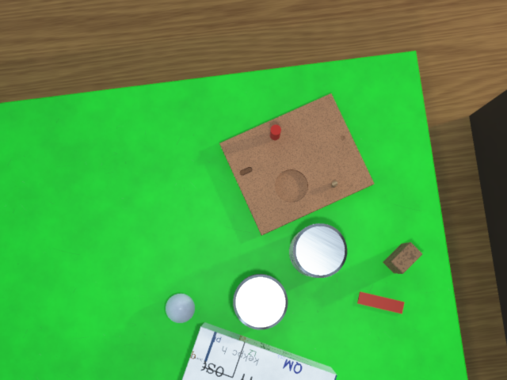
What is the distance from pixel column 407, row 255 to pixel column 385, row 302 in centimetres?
9.6 centimeters
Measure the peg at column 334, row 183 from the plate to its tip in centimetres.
1.9 centimeters
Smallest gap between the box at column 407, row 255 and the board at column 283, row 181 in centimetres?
9.8 centimeters
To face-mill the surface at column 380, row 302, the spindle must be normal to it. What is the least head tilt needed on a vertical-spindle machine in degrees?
0 degrees
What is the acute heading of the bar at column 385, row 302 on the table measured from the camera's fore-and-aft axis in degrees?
78 degrees
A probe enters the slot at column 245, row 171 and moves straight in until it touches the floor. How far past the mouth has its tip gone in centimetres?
1.0 centimeters
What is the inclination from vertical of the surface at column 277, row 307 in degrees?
90 degrees
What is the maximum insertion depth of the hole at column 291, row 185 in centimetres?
0.8 centimeters
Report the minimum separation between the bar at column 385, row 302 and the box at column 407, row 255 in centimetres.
3.8 centimeters
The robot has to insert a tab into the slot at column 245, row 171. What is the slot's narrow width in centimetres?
0.8 centimeters
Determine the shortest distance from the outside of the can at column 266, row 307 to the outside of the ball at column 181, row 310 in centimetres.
5.9 centimeters
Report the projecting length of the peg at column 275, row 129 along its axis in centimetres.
4.4 centimeters
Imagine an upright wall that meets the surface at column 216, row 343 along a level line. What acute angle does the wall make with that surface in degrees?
90 degrees
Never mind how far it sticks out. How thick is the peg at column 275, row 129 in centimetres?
1.5 centimeters
